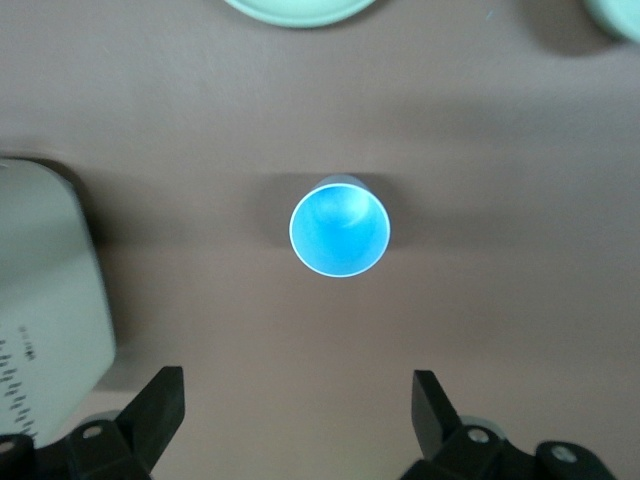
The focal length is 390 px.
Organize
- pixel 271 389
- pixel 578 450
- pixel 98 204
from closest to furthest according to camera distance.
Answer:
pixel 578 450
pixel 98 204
pixel 271 389

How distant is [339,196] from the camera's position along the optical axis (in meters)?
0.37

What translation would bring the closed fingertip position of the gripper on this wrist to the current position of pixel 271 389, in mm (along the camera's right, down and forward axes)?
(-52, 112, 300)

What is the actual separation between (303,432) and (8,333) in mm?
338

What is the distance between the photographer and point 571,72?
0.32 meters

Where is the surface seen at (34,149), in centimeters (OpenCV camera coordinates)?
(-27.6, -9.1, 36.7)

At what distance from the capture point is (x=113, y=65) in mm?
336

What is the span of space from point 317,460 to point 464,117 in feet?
1.48

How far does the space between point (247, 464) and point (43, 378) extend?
0.30 m

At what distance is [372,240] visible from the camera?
0.33 meters

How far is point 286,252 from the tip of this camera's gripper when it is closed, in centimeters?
23.9

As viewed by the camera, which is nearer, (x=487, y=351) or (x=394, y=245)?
(x=394, y=245)

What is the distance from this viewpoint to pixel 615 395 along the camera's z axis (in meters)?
0.44

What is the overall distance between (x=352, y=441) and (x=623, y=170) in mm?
420

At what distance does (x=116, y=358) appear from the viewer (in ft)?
1.50

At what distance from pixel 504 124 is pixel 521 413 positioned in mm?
340

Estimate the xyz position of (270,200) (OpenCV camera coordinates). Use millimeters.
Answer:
(-51, -42, 376)

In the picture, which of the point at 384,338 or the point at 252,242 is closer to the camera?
the point at 252,242

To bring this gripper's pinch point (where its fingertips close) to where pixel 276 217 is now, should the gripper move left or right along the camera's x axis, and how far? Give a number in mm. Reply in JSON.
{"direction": "left", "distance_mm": 36}

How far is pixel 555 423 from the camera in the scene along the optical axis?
463 mm

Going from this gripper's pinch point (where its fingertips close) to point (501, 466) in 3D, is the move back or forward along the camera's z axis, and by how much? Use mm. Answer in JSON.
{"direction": "back", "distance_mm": 67}

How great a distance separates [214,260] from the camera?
0.40 metres

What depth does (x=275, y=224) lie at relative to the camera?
0.39 metres

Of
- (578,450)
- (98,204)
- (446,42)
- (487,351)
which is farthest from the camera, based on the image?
(487,351)

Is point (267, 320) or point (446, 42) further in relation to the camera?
point (267, 320)

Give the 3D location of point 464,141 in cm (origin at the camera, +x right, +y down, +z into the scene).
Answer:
(12.7, -9.2, 34.6)

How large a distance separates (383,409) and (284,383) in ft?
0.41
